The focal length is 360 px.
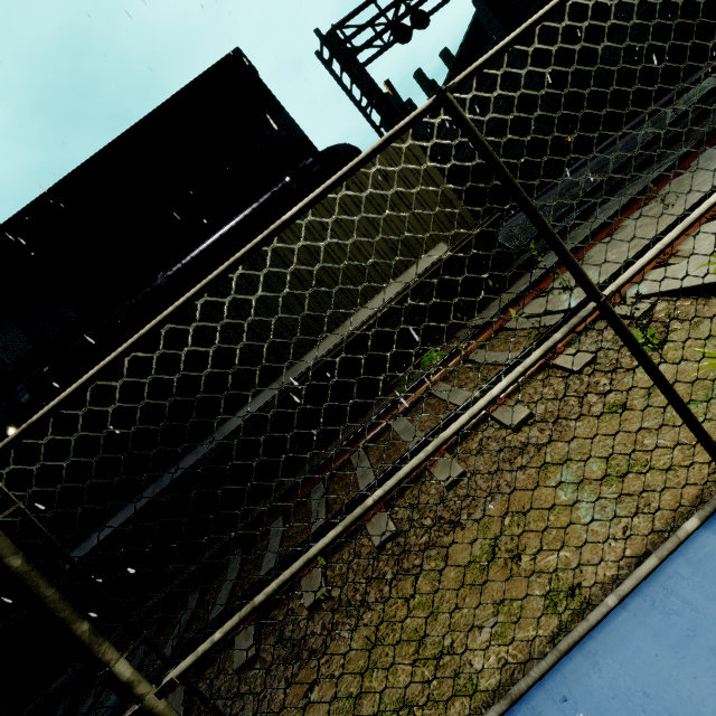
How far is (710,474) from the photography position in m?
1.74

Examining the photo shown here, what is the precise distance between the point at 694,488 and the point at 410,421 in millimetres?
3601

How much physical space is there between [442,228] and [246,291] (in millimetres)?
4413

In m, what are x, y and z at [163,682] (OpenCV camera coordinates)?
(-0.71, 1.19, 1.31)

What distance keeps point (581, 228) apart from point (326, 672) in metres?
8.78

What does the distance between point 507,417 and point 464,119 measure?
2517mm

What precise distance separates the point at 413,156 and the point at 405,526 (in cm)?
749

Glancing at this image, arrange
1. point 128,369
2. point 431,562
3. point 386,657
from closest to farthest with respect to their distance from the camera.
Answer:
1. point 386,657
2. point 431,562
3. point 128,369

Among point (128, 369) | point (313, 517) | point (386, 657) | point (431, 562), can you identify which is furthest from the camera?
point (128, 369)

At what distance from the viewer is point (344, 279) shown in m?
7.65

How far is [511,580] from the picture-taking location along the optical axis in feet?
6.63

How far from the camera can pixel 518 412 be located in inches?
125

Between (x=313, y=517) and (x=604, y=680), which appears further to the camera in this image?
(x=313, y=517)

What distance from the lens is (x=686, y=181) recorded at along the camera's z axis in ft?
17.5

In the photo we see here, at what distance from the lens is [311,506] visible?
509 centimetres

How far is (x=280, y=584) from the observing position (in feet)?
4.42

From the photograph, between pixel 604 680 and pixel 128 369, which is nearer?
pixel 604 680

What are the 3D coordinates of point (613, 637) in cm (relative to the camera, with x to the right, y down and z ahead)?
(102, 112, 143)

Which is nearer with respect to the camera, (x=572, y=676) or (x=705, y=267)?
(x=572, y=676)

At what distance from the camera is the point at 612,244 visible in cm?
529

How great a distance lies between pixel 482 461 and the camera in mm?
3068

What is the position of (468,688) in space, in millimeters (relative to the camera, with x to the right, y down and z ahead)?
(524, 1571, 1701)

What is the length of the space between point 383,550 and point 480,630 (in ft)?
4.01
